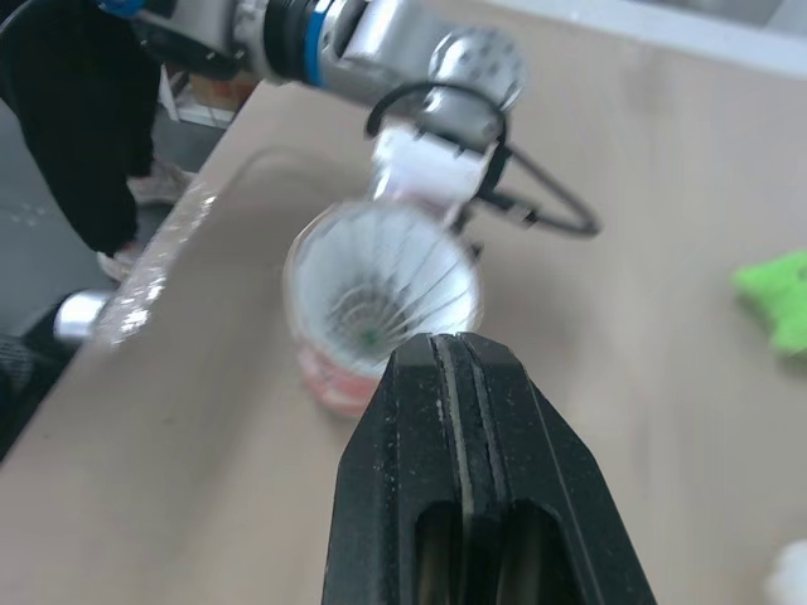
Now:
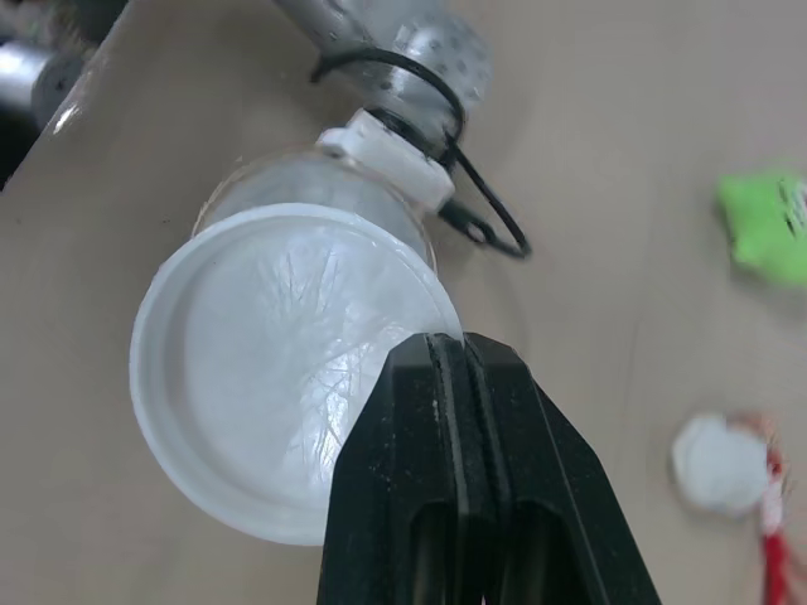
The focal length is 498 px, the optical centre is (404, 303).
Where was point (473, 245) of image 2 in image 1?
hidden
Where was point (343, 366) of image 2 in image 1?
out of view
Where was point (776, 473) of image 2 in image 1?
out of view
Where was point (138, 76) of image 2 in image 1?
[138, 359]
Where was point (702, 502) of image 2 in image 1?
out of view
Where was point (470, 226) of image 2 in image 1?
moved
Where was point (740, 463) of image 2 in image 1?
out of view
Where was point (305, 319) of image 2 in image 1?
out of view
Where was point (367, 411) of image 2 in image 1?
on the gripper
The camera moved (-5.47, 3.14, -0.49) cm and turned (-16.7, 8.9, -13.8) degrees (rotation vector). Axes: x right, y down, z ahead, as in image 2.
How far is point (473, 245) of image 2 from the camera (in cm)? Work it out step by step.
Match in image 1: hidden, so can't triangulate
Depth ≈ 31.8 cm
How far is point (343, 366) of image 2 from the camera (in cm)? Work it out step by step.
Match in image 1: out of view, so can't triangulate
Depth ≈ 11.0 cm
